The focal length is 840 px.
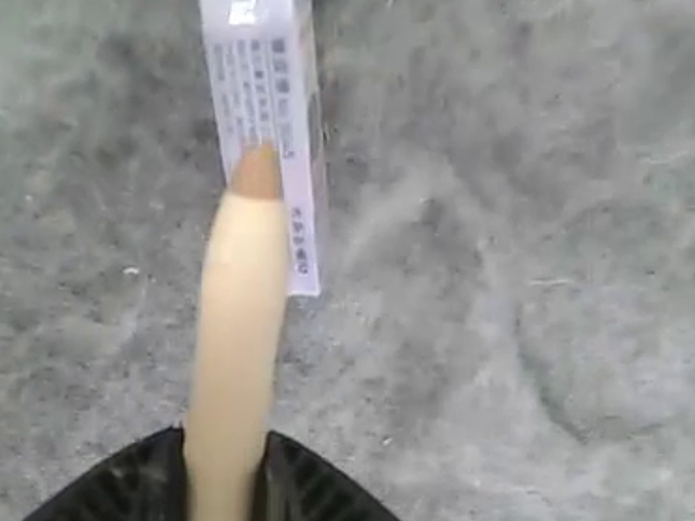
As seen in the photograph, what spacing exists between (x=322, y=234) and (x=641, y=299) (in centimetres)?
7.5

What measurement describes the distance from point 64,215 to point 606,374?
0.422 ft

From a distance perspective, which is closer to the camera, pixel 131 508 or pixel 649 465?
pixel 131 508

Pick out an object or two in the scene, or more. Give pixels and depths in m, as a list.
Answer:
- pale beige pencil (232,305): 0.114 m
- small lilac-and-white eraser (264,99): 0.145 m

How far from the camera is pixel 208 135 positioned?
0.543ft

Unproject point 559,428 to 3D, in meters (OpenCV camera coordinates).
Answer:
(0.052, 0.042, 0.211)

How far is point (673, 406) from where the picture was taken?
0.209 m

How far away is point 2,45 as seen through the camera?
0.154 meters

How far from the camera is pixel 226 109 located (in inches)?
5.75

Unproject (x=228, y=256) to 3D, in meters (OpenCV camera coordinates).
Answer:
(-0.016, -0.001, 0.113)

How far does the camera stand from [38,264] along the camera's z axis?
0.579ft

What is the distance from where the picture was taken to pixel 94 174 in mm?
168

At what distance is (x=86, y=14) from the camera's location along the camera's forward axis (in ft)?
0.500

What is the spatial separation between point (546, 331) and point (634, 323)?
1.9cm

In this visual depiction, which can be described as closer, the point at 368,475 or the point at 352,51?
the point at 352,51

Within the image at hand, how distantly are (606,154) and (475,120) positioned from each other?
0.027 meters

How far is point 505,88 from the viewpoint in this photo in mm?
166
